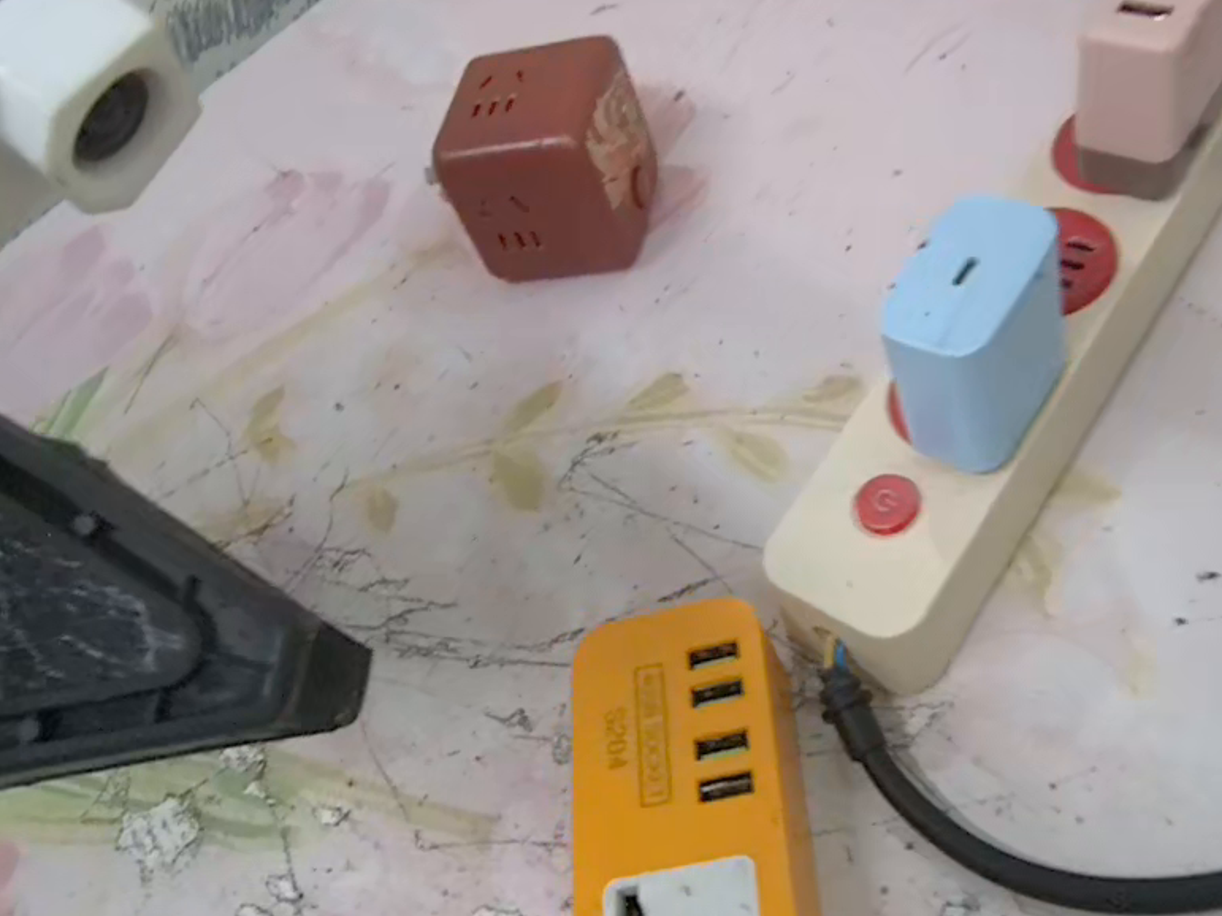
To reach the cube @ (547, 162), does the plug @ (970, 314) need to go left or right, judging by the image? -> left
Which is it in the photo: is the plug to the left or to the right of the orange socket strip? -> right
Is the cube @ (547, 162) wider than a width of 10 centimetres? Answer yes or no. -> no
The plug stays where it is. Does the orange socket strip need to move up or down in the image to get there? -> up
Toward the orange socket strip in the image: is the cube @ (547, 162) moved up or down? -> down
